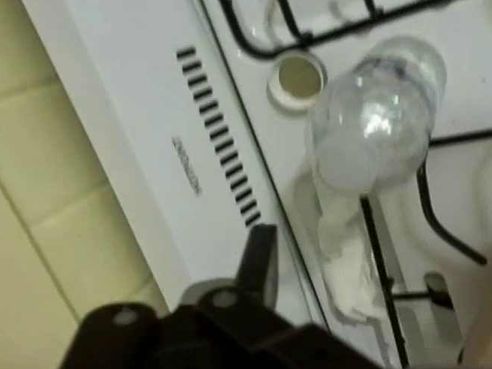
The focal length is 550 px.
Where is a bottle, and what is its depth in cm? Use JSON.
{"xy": [373, 109], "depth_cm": 26.3}
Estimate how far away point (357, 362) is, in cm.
8.9
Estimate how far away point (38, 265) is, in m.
0.339
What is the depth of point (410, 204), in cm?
44.1
